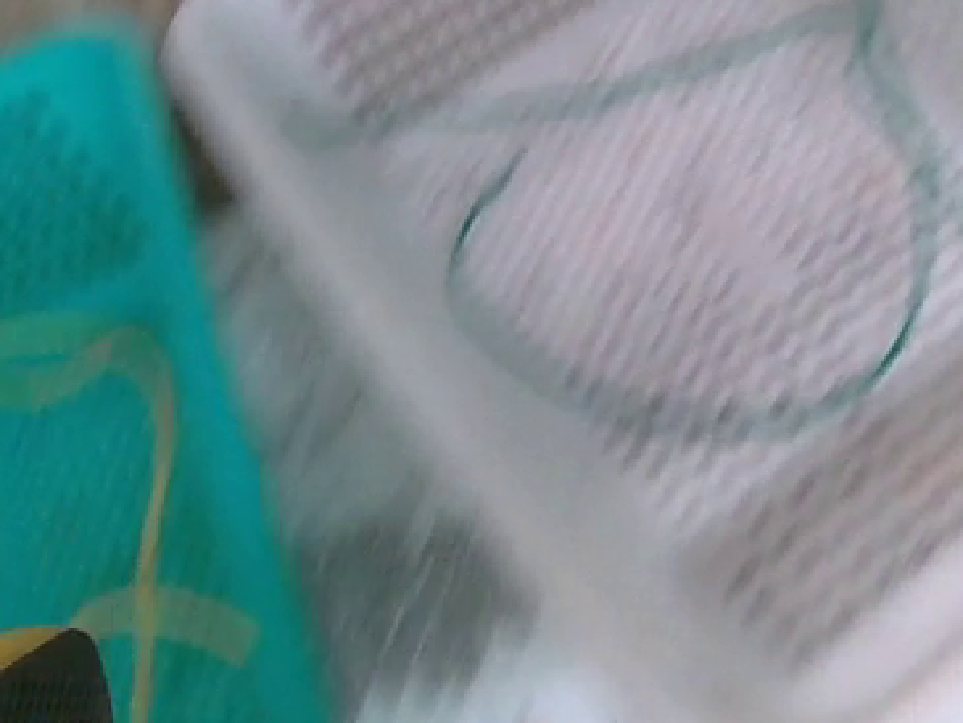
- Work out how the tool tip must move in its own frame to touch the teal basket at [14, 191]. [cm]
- Left 22.7cm, down 6.8cm, forward 30.8cm.
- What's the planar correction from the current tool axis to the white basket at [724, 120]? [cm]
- Right 5.4cm, down 4.9cm.
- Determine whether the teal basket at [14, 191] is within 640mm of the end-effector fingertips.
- Yes.
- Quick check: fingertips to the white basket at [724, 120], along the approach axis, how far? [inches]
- 13.5in.
